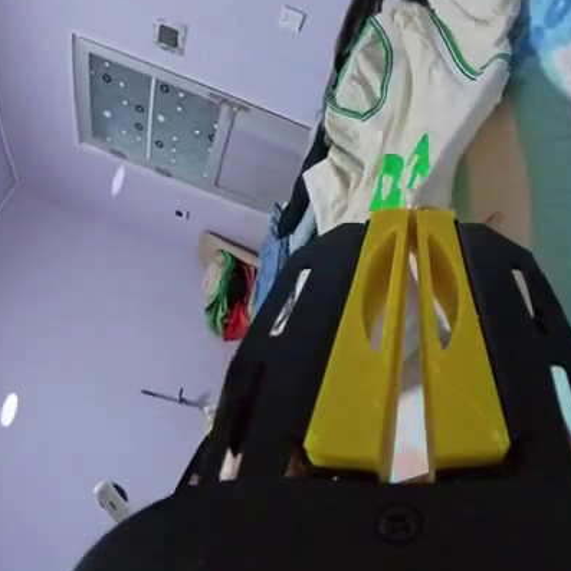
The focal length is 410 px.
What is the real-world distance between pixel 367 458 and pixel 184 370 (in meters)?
2.93

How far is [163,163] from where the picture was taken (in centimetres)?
250.8

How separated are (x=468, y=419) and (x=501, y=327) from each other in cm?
2.2

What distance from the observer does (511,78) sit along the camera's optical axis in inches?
12.63

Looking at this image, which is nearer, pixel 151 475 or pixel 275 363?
pixel 275 363

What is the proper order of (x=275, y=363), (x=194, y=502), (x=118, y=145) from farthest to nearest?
(x=118, y=145), (x=275, y=363), (x=194, y=502)

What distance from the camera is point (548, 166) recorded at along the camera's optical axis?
244mm

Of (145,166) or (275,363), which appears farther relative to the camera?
(145,166)

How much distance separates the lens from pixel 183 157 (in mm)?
2422

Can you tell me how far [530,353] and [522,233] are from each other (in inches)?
9.32

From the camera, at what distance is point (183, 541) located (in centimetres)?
5.3

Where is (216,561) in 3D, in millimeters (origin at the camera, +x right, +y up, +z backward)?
(-11, -37, -50)

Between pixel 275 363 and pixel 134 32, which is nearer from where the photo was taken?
pixel 275 363

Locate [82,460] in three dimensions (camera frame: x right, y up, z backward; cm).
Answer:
(-136.3, -114.8, -247.8)

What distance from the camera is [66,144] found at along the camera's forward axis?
2548 millimetres

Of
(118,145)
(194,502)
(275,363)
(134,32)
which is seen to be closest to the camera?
(194,502)

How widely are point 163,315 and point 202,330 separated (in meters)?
0.29

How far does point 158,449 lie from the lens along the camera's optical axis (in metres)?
2.64

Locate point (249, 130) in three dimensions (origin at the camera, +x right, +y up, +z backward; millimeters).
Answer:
(-221, 818, -2115)

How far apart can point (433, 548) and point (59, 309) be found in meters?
3.17

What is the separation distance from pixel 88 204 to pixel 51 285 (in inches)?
26.79

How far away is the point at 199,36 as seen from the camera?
1702mm

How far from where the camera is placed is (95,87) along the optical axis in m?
2.11
